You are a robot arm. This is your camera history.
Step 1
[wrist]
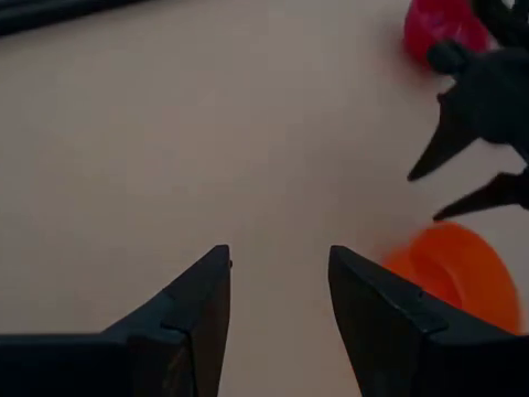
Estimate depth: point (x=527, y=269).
Roughly 15.9 inches from the viewpoint.

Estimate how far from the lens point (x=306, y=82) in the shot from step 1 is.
15.4 inches.

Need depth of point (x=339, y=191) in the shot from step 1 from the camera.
Roughly 13.7 inches from the viewpoint.

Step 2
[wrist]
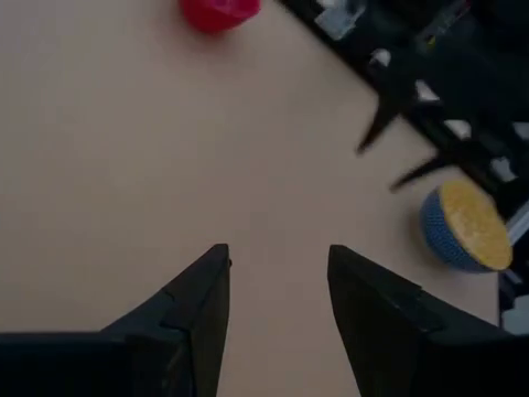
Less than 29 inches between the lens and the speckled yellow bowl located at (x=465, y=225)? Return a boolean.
True

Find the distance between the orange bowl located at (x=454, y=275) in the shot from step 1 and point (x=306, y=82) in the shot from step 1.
About 9.5 inches, straight-line.

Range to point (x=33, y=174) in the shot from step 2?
It's 10.1 inches away.

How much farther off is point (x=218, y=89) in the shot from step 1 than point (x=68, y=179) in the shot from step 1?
My estimate is 3.3 inches.

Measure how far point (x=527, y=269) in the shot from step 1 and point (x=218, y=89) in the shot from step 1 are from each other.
Best guess: 15.4 inches.

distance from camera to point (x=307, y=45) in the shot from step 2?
About 22.8 inches.

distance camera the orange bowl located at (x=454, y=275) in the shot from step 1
Approximately 12.2 inches.

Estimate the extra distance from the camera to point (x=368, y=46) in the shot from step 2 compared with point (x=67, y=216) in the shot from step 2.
Something like 13.5 inches.

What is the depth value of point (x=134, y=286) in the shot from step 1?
Roughly 9.8 inches.

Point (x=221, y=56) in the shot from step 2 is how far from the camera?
About 17.5 inches.

